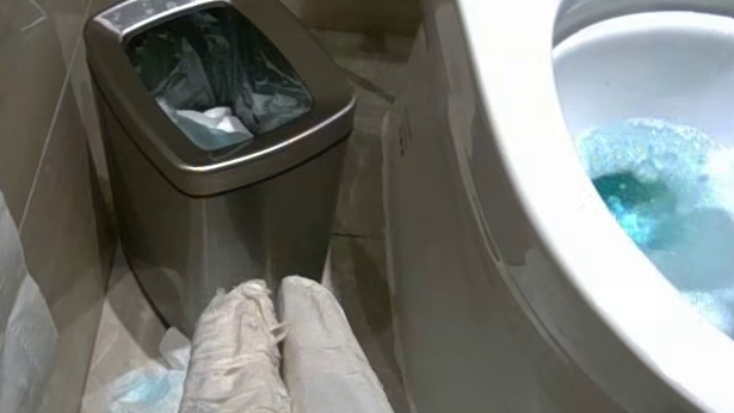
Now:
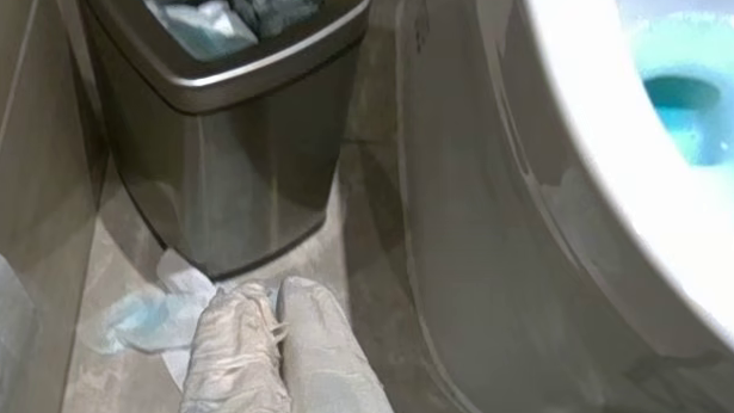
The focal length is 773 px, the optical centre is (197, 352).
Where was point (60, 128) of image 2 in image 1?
[76, 213]
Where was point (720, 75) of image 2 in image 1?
[663, 173]
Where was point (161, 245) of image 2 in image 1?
[164, 324]
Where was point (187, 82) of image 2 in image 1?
[193, 168]
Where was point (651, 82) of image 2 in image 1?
[601, 179]
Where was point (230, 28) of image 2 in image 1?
[231, 127]
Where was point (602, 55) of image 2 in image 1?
[547, 143]
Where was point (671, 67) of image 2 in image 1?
[619, 165]
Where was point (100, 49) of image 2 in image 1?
[116, 143]
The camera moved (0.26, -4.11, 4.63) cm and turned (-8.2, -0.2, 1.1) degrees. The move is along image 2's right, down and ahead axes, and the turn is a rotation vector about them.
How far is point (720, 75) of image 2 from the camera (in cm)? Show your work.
Match in image 1: (663, 173)
Lens distortion: too large to triangulate
Depth by eye ≈ 57.3 cm
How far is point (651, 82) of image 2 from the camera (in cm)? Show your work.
Match in image 1: (601, 179)
Lens distortion: too large to triangulate
Depth by eye ≈ 58.4 cm
